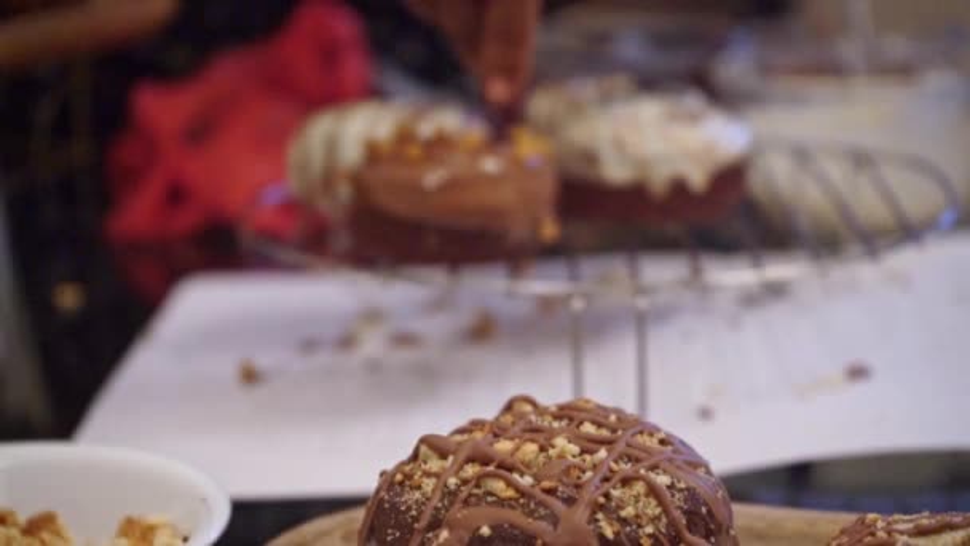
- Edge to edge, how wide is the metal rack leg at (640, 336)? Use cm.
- 0.4 cm.
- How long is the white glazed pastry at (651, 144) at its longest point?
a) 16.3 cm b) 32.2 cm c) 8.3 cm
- c) 8.3 cm
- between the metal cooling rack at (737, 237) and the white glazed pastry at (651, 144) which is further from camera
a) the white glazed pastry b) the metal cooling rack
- b) the metal cooling rack
